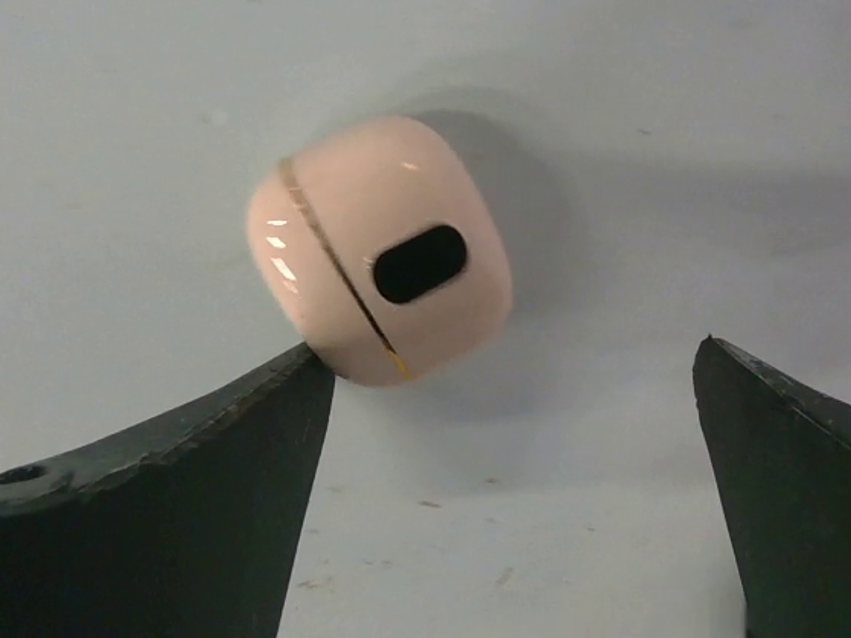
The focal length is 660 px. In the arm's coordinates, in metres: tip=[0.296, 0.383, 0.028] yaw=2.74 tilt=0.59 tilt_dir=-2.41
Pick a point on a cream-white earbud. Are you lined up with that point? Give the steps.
Cream-white earbud: pixel (376, 245)
Going straight down, the gripper lands at: (500, 331)
Offset right in the image ≈ -0.029 m
Offset up in the image ≈ 0.031 m
Image right, in the arm's axes = (cos(yaw), sin(yaw)) = (cos(2.74), sin(2.74)) = (-0.920, 0.391)
Image up, in the arm's axes = (-sin(yaw), cos(yaw)) = (-0.391, -0.920)
Move = offset right * image right + offset up * image up = -0.029 * (-0.920, 0.391) + 0.031 * (-0.391, -0.920) = (0.015, -0.040) m
New position = tip + move = (0.296, 0.383) + (0.015, -0.040) = (0.311, 0.343) m
Length of the move = sqrt(0.015^2 + (-0.040)^2) = 0.043 m
Lined up (within 0.02 m)? 0.043 >= 0.02, so no
